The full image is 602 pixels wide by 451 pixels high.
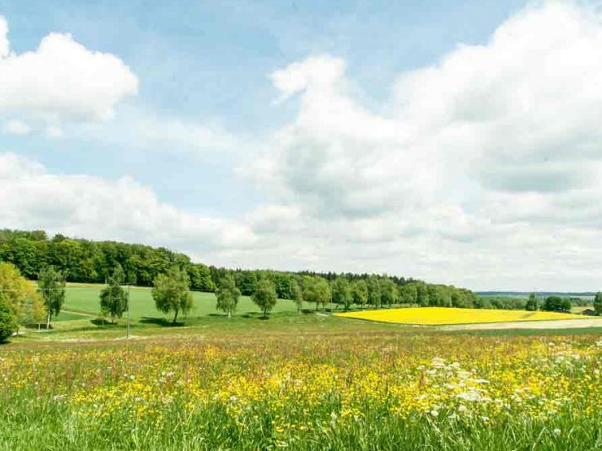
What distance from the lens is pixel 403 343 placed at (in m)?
23.4

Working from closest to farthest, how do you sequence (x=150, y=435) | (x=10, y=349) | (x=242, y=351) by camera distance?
(x=150, y=435) → (x=242, y=351) → (x=10, y=349)

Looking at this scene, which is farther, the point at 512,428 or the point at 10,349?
the point at 10,349

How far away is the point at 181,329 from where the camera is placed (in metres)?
70.8

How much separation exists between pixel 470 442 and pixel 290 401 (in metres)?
3.09

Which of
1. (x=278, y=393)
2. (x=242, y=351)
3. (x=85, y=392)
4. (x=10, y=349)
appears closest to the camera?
(x=278, y=393)

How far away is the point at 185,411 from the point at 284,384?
6.81 feet

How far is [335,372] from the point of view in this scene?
10496 mm

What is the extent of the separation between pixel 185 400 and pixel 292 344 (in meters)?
16.3

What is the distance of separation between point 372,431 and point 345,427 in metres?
0.40

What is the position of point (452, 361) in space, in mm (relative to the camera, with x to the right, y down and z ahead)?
(4368, 3929, 12628)

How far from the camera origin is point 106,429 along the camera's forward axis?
20.0 feet

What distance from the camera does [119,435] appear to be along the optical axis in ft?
19.4

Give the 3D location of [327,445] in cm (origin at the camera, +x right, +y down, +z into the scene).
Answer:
(31, 264, 518)

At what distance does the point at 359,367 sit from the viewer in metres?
12.2

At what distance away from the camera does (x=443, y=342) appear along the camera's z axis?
75.6ft

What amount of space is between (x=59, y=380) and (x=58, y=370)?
2017 mm

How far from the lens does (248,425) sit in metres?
6.22

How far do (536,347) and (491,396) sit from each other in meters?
10.1

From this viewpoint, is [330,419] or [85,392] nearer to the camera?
[330,419]

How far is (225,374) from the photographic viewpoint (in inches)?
443

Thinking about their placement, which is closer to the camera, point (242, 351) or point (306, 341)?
point (242, 351)

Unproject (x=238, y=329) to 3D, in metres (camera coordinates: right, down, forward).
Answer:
(-10.20, 17.02, 70.18)
